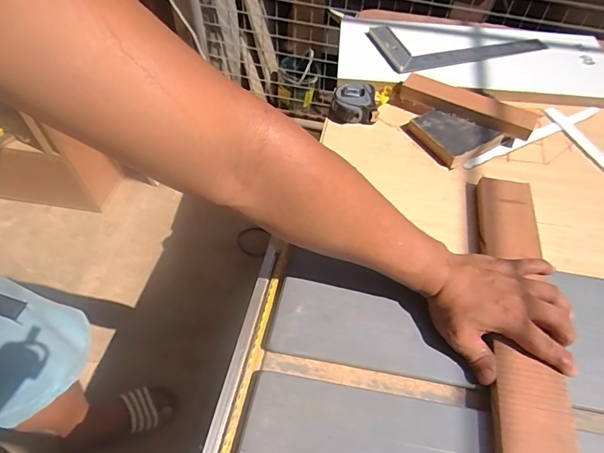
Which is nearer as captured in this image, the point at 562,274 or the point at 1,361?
the point at 562,274

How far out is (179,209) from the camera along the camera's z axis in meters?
1.546

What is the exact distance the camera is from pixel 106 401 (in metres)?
1.091

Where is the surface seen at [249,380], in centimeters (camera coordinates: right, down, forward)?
(-5.1, 15.4, 40.9)

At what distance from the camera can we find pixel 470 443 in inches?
14.09

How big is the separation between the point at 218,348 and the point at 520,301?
3.407 feet

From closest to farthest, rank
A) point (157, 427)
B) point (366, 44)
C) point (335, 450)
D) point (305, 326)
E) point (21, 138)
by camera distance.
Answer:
point (335, 450) → point (305, 326) → point (366, 44) → point (157, 427) → point (21, 138)

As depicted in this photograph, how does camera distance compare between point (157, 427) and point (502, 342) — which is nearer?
point (502, 342)

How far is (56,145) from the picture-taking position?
49.92 inches

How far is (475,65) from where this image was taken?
700 millimetres

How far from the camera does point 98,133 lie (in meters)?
0.247

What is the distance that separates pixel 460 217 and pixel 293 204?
288 mm

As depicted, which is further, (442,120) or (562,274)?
(442,120)

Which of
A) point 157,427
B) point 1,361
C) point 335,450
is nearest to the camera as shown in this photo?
point 335,450

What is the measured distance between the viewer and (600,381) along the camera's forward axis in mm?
388

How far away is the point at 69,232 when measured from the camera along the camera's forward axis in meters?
1.477

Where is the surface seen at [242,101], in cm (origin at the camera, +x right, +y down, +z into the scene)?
(-4.1, -8.8, 28.9)

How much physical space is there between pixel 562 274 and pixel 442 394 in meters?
0.214

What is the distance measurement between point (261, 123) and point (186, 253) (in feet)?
4.071

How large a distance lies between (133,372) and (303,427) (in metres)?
0.967

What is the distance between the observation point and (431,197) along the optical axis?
0.539 metres

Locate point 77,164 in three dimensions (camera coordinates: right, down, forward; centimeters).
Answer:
(-71.1, -19.8, 134.0)

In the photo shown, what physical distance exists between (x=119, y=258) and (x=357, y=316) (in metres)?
1.182
